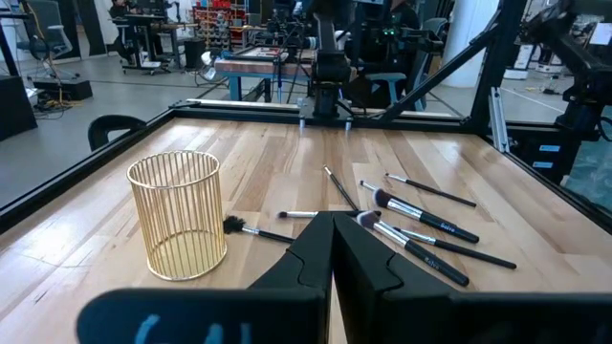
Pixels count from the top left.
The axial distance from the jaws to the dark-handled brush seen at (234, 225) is 22.2cm.
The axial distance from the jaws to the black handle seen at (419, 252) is 18.6cm.
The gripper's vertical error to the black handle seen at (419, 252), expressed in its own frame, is 13.5cm down.
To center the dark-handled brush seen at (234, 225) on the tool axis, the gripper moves 9.6cm to the left and 12.3cm down.
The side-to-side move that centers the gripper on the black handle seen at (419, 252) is 10.8cm to the right.
